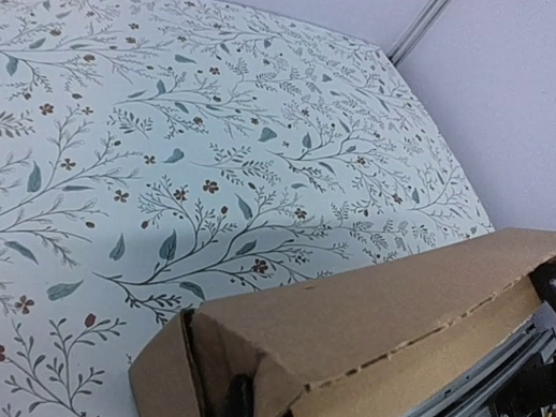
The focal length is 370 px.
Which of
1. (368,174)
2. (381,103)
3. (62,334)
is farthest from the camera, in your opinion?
(381,103)

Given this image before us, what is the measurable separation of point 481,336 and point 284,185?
27.0 cm

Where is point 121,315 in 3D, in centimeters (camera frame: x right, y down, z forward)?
(-12.2, 8.5, 26.1)

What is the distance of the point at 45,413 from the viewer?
194 mm

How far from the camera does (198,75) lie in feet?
1.502

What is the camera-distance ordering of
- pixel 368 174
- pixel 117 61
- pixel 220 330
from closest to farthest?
pixel 220 330 < pixel 117 61 < pixel 368 174

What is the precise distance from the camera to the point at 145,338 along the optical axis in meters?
0.261

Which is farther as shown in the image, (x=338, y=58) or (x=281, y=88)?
(x=338, y=58)

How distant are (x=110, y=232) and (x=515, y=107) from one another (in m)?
0.745

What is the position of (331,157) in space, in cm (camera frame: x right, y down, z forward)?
(7.2, -6.9, 48.9)

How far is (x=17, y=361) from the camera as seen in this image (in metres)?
0.202

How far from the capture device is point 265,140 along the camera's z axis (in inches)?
17.53

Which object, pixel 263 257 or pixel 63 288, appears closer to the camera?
pixel 63 288

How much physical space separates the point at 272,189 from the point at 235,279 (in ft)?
0.396

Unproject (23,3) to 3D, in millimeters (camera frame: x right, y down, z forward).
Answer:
(-368, -302, 385)

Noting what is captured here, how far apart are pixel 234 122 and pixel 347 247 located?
0.201 meters

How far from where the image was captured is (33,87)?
1.076ft

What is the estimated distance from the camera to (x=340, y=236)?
418 mm

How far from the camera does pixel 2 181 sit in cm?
26.3

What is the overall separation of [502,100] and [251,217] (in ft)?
2.002

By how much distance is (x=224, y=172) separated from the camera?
389mm

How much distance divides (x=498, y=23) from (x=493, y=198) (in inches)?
14.99

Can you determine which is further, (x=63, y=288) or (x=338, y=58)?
(x=338, y=58)
